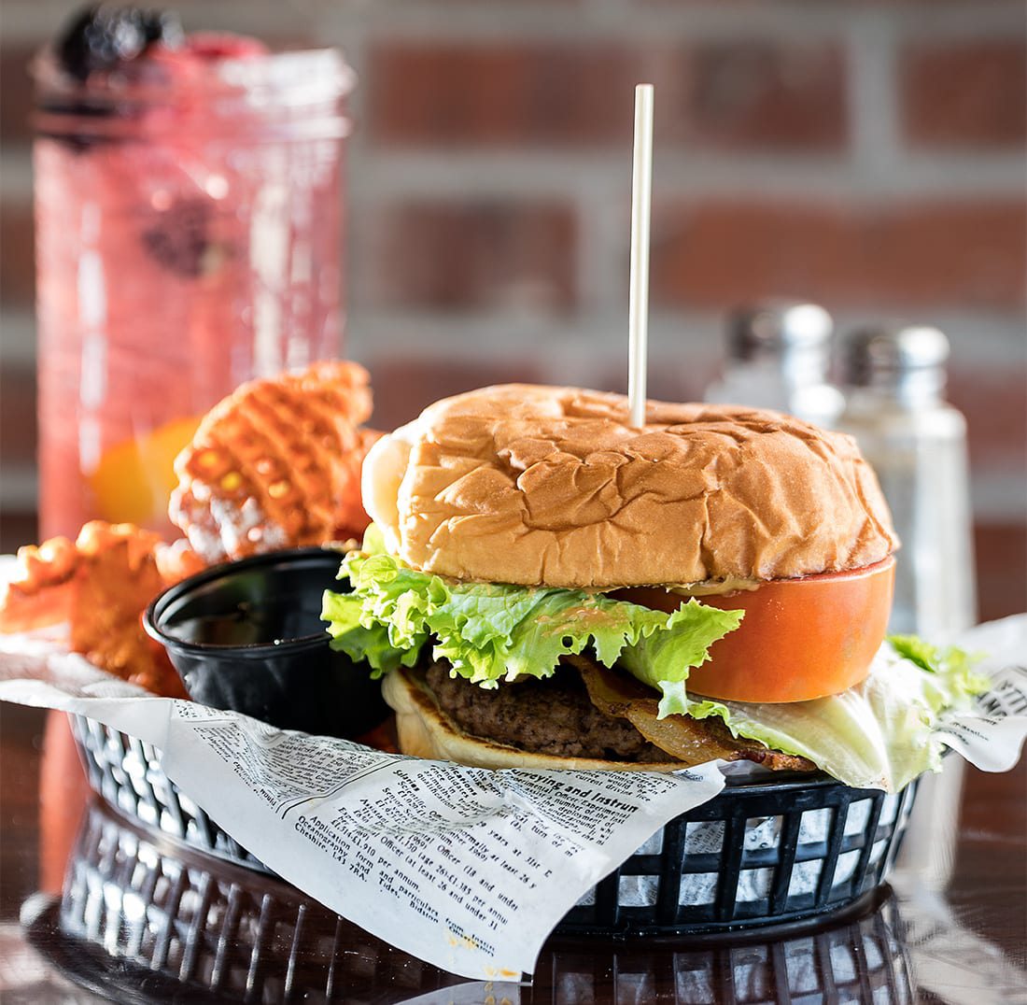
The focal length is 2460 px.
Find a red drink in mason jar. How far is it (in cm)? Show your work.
Pixel: (174, 250)
Endpoints: (71, 534), (235, 37)
Size in the image = √((235 - 71)² + (534 - 37)²) = 523 px
Real size ≈ 15.7 cm
Distance = focal length × real size / size in the image = 2460 × 15.7 / 523 = 73.8 cm
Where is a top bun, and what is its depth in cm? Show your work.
Pixel: (618, 491)
Endpoints: (363, 479), (885, 503)
Size in the image = √((885 - 363)² + (503 - 479)²) = 523 px
Real size ≈ 10.6 cm
Distance = focal length × real size / size in the image = 2460 × 10.6 / 523 = 49.9 cm
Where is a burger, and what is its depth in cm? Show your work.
Pixel: (637, 590)
Endpoints: (365, 539), (965, 662)
Size in the image = √((965 - 365)² + (662 - 539)²) = 612 px
Real size ≈ 12.4 cm
Distance = focal length × real size / size in the image = 2460 × 12.4 / 612 = 49.8 cm
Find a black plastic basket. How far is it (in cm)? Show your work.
Pixel: (653, 884)
Endpoints: (91, 785), (886, 871)
Size in the image = √((886 - 91)² + (871 - 785)²) = 800 px
Real size ≈ 15.7 cm
Distance = focal length × real size / size in the image = 2460 × 15.7 / 800 = 48.3 cm
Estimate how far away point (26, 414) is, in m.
1.003
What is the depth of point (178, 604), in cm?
54.5
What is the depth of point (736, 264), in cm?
97.7
